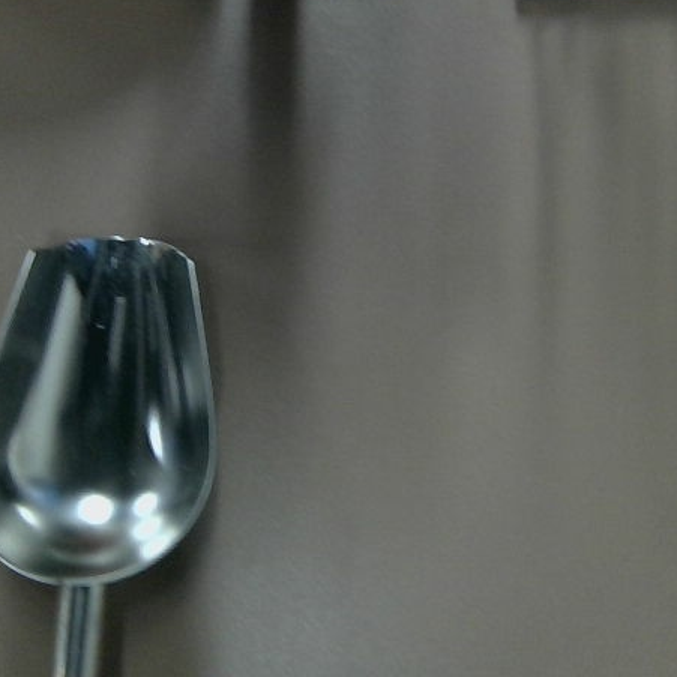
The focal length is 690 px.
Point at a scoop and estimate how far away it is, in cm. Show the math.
Pixel: (92, 439)
Opposite edges: (51, 586), (158, 242)
Span in the image = √((158 - 51)² + (586 - 242)²) = 360 px
Real span ≈ 14.8 cm
Distance = focal length × real span / span in the image = 690 × 14.8 / 360 = 28.4 cm
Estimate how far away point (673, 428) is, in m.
0.337
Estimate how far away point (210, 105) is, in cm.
32.8
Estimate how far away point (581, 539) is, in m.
0.330
